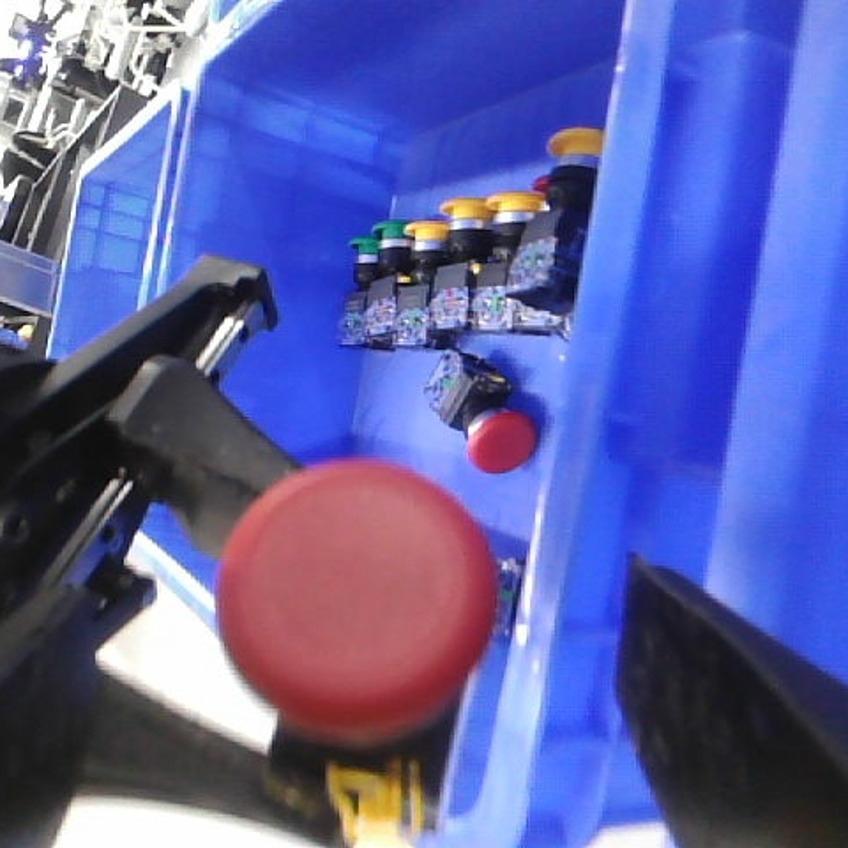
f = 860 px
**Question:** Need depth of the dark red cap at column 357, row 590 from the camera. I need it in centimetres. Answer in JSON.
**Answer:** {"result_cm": 10.4}

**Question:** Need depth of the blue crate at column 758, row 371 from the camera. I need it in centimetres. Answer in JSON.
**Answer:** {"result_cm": 16.1}

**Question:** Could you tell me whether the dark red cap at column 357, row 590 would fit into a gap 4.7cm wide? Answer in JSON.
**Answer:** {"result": true}

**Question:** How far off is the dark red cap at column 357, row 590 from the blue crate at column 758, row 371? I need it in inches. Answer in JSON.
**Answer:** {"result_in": 3.9}

